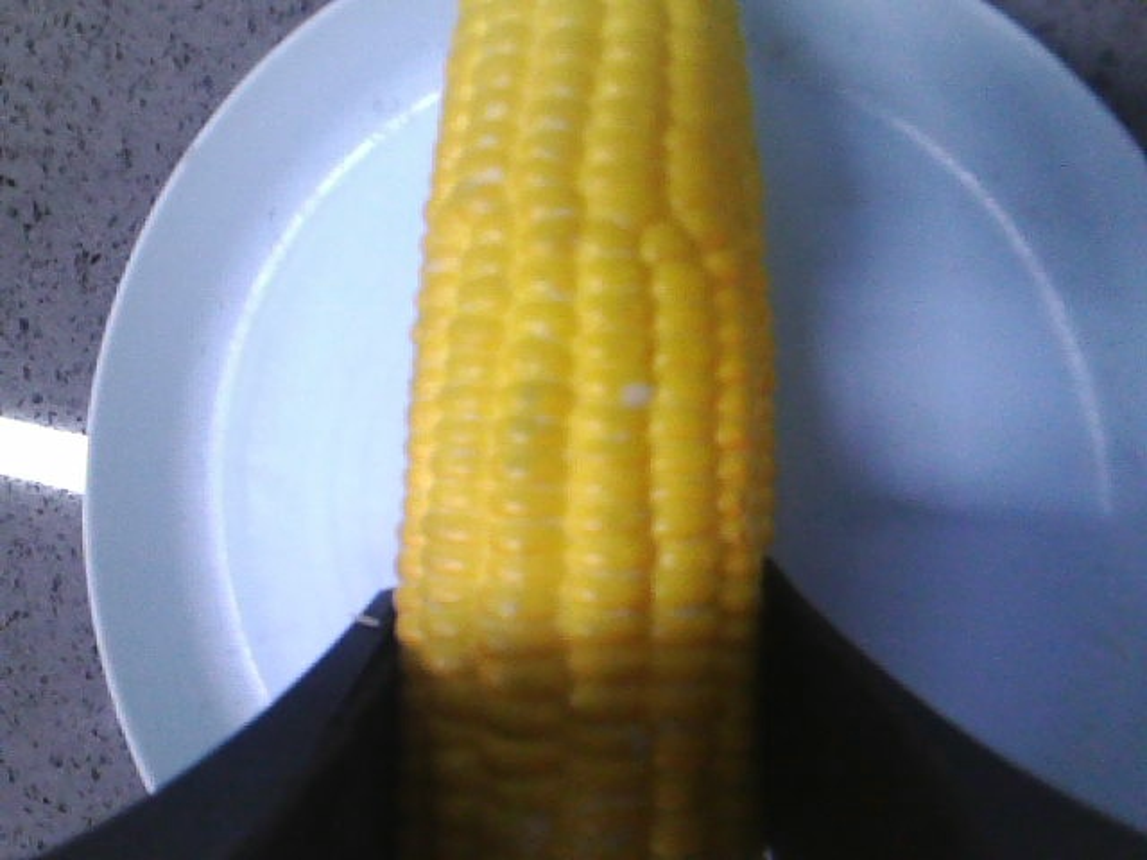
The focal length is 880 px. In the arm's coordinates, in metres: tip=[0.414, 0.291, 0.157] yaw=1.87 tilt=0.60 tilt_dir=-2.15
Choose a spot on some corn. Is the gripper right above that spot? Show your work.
Corn: pixel (586, 527)
Going straight down, the gripper lands at: (590, 651)
Offset right in the picture ≈ 0.012 m
Offset up in the picture ≈ 0.017 m
Picture right, in the arm's axes = (cos(yaw), sin(yaw)) = (cos(1.87), sin(1.87)) = (-0.295, 0.956)
Picture up, in the arm's axes = (-sin(yaw), cos(yaw)) = (-0.956, -0.295)
Move = offset right × picture right + offset up × picture up = 0.012 × (-0.295, 0.956) + 0.017 × (-0.956, -0.295) = (-0.020, 0.006) m
Target = tip + move = (0.414, 0.291) + (-0.020, 0.006) = (0.394, 0.297) m
Length of the move = √((-0.020)² + 0.006²) = 0.021 m
Lined up (within 0.02 m)? 0.021 ≥ 0.02, so no
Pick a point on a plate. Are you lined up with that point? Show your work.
Plate: pixel (957, 196)
Going straight down, the gripper lands at: (590, 651)
Offset right in the picture ≈ 0.048 m
Offset up in the picture ≈ 0.063 m
Picture right, in the arm's axes = (cos(yaw), sin(yaw)) = (cos(1.87), sin(1.87)) = (-0.295, 0.956)
Picture up, in the arm's axes = (-sin(yaw), cos(yaw)) = (-0.956, -0.295)
Move = offset right × picture right + offset up × picture up = 0.048 × (-0.295, 0.956) + 0.063 × (-0.956, -0.295) = (-0.074, 0.027) m
Target = tip + move = (0.414, 0.291) + (-0.074, 0.027) = (0.340, 0.318) m
Length of the move = √((-0.074)² + 0.027²) = 0.079 m
Lined up (within 0.02 m)? 0.079 ≥ 0.02, so no
